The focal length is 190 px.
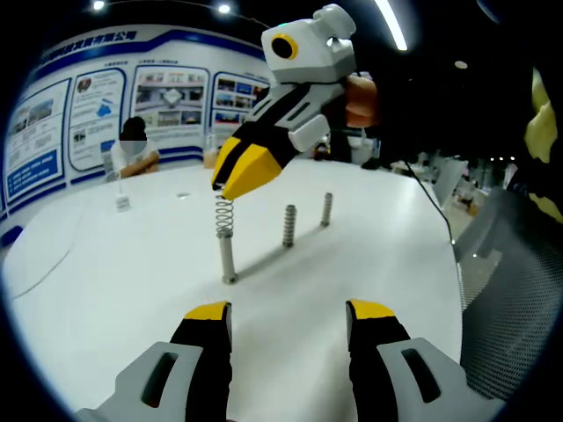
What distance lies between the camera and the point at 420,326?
0.404 ft

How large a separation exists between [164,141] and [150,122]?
0.29 meters

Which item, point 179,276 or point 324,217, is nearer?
point 179,276

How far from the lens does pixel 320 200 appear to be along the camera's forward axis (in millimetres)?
472

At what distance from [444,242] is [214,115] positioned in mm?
2462

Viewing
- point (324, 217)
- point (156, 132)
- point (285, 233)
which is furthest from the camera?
point (156, 132)

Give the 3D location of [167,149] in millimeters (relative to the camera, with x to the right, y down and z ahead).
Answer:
(-1324, -743, 1698)

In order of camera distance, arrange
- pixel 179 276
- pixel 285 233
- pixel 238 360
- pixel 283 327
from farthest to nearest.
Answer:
pixel 285 233 → pixel 179 276 → pixel 283 327 → pixel 238 360

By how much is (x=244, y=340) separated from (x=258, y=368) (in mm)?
28

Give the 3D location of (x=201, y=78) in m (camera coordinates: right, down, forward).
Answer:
(-1.010, -1.641, 1.611)

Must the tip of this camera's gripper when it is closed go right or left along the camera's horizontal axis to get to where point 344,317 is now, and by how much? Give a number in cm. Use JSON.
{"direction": "right", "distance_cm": 5.0}

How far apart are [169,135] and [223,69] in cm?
110.3

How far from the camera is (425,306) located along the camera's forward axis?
5.74 inches

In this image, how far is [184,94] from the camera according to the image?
1565mm

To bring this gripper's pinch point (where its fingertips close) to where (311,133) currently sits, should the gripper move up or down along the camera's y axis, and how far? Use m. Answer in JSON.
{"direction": "up", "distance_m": 0.120}

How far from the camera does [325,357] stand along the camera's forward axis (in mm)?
109

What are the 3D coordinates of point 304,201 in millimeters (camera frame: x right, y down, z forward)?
(46, -35, 451)

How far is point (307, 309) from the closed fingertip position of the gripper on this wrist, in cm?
5.2

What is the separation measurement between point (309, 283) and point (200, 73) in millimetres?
2480

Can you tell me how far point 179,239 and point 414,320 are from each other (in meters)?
0.32

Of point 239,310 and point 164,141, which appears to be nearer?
point 239,310

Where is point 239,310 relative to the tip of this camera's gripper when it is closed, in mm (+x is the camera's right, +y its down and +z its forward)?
(-45, 26, 33)

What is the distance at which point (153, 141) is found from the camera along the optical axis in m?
1.53

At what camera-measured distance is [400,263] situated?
0.23 metres

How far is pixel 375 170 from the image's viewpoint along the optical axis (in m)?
1.36

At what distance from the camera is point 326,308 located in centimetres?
15.8

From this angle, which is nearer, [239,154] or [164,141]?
[239,154]
